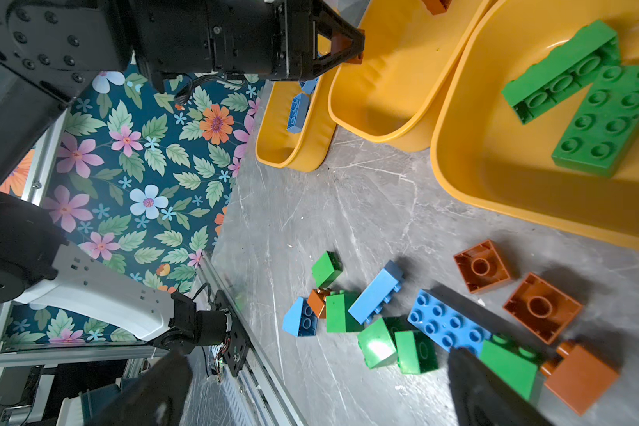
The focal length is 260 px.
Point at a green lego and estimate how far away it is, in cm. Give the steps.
Location: (567, 70)
Endpoints: (550, 51), (578, 90)
Size in the image = √((578 − 550)² + (90 − 51)²) = 48 px
Physical size ≈ 3.7 cm
Depth = focal length × physical size ÷ size in the image = 260 × 3.7 ÷ 48 = 20.0 cm
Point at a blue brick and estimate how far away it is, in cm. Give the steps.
Location: (445, 325)
Endpoints: (436, 343), (457, 311)
Size in the image = √((457 − 436)² + (343 − 311)²) = 38 px
Physical size ≈ 3.1 cm
Depth = focal length × physical size ÷ size in the image = 260 × 3.1 ÷ 38 = 21.2 cm
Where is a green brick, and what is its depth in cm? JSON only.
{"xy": [416, 354], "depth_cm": 22.4}
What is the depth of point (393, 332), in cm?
25.4
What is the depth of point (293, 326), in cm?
35.5
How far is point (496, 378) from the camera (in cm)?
7.6
